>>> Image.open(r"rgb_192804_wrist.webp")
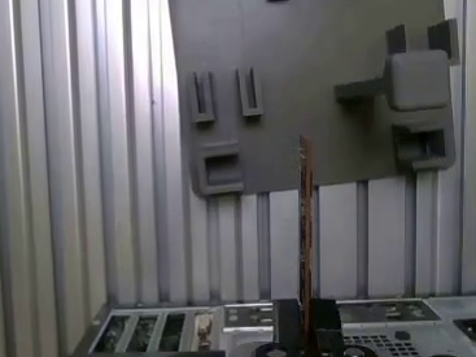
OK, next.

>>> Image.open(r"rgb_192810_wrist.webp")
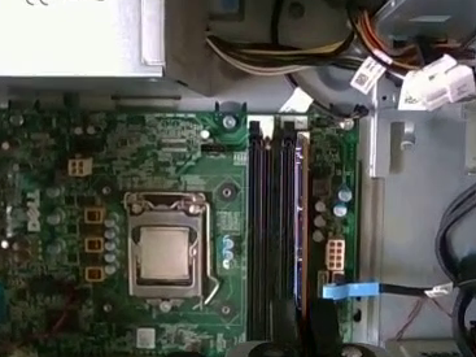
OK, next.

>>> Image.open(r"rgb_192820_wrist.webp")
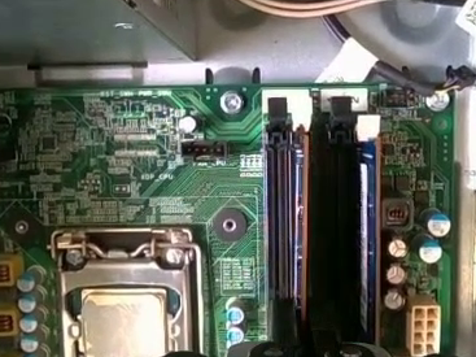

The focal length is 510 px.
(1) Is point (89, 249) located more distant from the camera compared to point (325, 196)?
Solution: yes
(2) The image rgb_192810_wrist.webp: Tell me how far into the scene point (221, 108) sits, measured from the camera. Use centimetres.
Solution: 32.2
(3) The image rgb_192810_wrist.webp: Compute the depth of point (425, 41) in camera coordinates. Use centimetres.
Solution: 29.5
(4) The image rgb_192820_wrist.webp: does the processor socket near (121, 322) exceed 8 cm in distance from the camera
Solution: yes
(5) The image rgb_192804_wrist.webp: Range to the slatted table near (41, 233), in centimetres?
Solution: 39.2
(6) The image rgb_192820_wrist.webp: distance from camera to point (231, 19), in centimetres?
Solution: 18.4
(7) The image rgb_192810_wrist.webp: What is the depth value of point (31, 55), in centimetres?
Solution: 17.5
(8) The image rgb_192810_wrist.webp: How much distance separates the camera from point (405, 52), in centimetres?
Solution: 29.3
